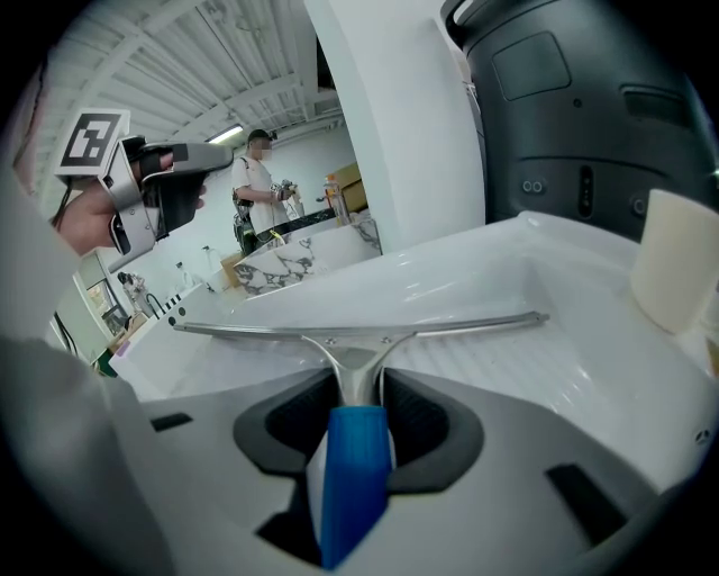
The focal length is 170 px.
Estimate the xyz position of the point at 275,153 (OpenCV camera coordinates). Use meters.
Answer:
(-1.749, -2.763, 2.812)

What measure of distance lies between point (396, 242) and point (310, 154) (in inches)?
151.81

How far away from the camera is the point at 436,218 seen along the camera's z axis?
12.89 inches

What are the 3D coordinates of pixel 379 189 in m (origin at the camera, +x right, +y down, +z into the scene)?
(0.044, -0.216, 0.351)

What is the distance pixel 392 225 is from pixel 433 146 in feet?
0.597

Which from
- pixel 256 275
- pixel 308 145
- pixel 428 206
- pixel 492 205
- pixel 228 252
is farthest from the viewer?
pixel 228 252

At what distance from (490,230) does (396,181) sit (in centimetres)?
18.3

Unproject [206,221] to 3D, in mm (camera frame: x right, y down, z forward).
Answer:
(-3467, -1460, 2927)

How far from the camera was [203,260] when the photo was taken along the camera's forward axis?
126.22 inches

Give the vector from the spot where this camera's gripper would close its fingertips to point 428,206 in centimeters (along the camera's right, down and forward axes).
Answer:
(14.8, -21.4, 20.7)

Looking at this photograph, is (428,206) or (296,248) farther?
(296,248)

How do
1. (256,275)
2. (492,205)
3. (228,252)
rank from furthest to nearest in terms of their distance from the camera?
1. (228,252)
2. (256,275)
3. (492,205)

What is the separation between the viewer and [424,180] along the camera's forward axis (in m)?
0.288

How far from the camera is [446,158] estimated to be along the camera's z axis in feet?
0.893

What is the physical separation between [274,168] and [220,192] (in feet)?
4.356

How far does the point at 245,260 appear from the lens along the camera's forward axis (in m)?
0.453

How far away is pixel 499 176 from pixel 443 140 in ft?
0.619

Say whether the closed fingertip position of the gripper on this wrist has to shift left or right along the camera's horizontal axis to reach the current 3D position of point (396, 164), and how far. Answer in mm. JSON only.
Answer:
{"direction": "right", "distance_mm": 74}

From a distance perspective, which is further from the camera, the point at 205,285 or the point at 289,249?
the point at 205,285

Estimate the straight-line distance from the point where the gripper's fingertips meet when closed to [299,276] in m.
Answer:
0.439

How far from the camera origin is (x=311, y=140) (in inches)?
111.38

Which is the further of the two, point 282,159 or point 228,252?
point 228,252

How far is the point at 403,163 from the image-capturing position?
268 millimetres

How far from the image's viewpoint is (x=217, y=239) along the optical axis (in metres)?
3.128

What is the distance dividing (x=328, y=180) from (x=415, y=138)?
0.563 m

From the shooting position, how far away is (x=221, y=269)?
3094 millimetres
